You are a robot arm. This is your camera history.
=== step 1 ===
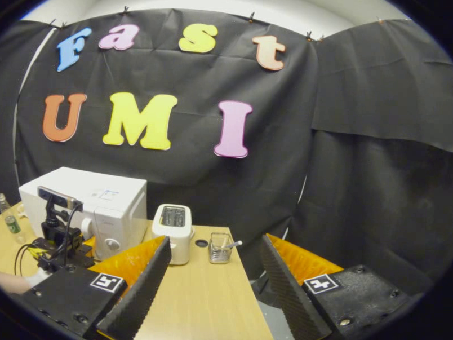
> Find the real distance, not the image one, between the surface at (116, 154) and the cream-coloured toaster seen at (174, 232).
0.578 metres or so.
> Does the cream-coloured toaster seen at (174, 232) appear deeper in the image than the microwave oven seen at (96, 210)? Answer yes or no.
Yes.
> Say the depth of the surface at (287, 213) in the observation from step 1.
It's 1.013 metres away.
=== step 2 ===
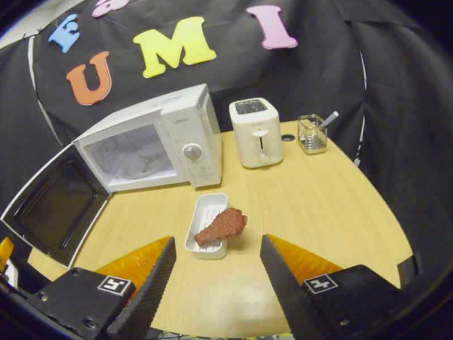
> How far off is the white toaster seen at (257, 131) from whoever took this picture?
I'd say 0.447 metres.
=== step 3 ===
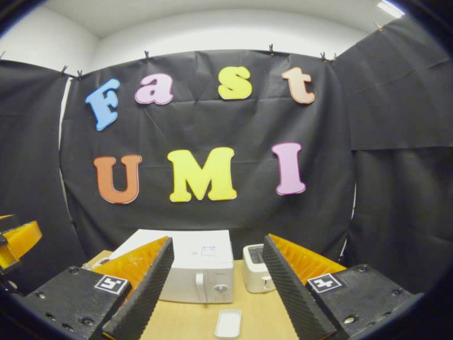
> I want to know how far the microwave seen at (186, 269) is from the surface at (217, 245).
Around 0.171 metres.
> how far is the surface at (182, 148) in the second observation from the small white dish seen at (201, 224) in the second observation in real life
Best guess: 0.196 metres.
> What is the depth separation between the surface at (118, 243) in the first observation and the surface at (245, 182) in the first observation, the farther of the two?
The surface at (245, 182) in the first observation is 0.539 metres farther back.
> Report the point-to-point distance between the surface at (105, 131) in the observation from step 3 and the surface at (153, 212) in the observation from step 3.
Close to 0.578 metres.
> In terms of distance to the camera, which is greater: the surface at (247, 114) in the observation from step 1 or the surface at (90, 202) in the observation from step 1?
The surface at (247, 114) in the observation from step 1 is the farther one.
